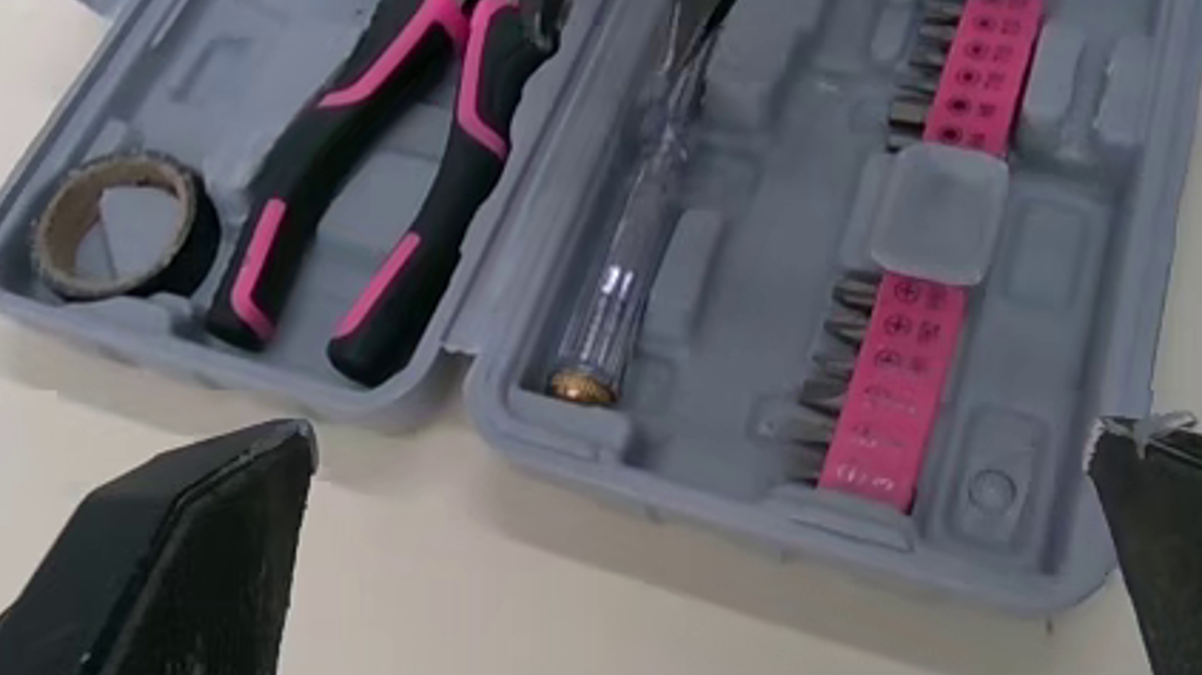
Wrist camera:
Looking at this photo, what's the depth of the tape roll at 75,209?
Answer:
260 mm
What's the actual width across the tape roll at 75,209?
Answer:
42 mm
